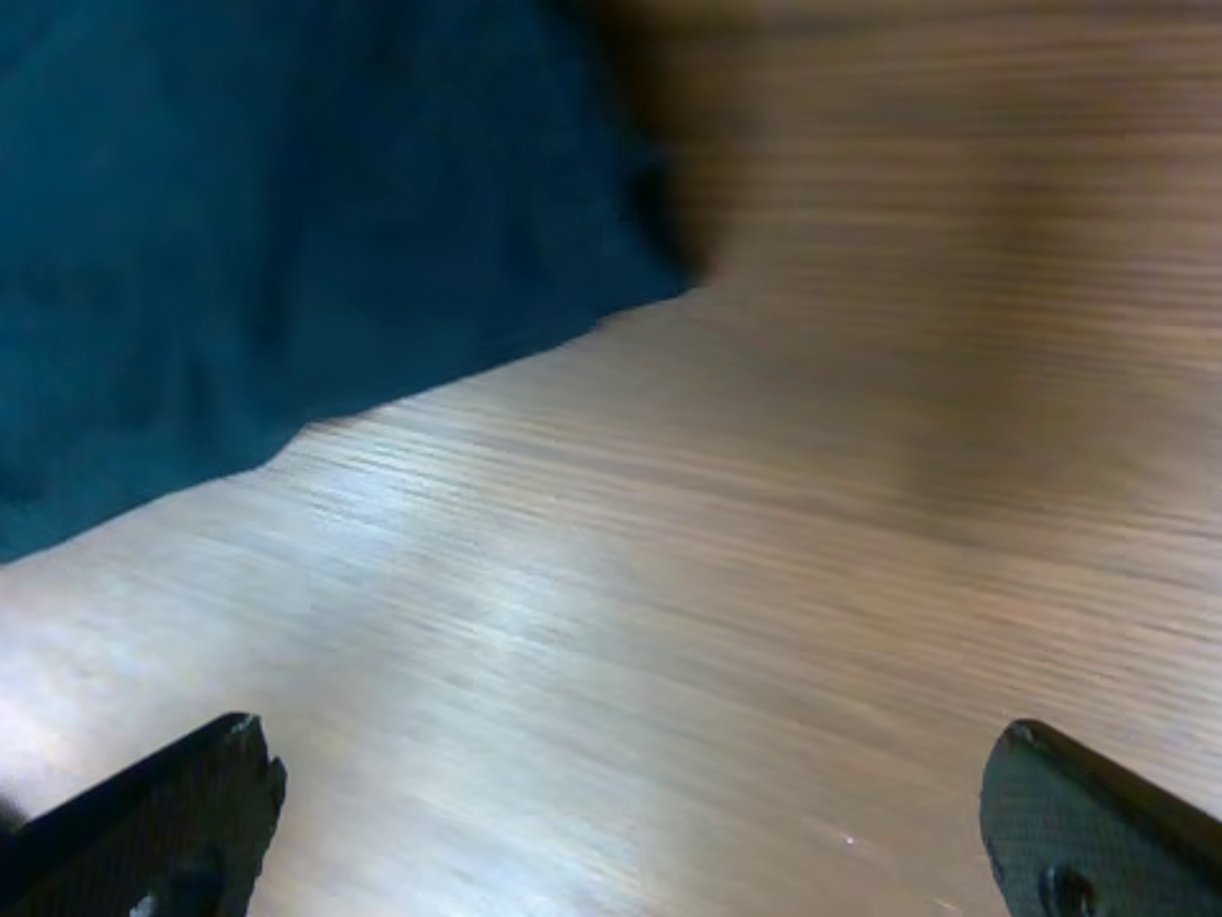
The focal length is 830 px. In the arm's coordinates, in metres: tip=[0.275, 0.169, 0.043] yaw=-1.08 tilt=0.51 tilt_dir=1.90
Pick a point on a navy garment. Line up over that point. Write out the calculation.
Navy garment: at (210, 217)
Going straight down, the gripper lands at: (788, 565)
Offset right in the image ≈ -0.134 m
Offset up in the image ≈ 0.052 m
Image right, in the arm's axes = (cos(yaw), sin(yaw)) = (cos(-1.08), sin(-1.08)) = (0.471, -0.882)
Image up, in the arm's axes = (-sin(yaw), cos(yaw)) = (0.882, 0.471)
Move = offset right × image right + offset up × image up = -0.134 × (0.471, -0.882) + 0.052 × (0.882, 0.471) = (-0.017, 0.143) m
Target = tip + move = (0.275, 0.169) + (-0.017, 0.143) = (0.258, 0.312) m
Distance to move = √((-0.017)² + 0.143²) = 0.144 m
Lined up before moving (within 0.02 m)? 0.144 ≥ 0.02, so no
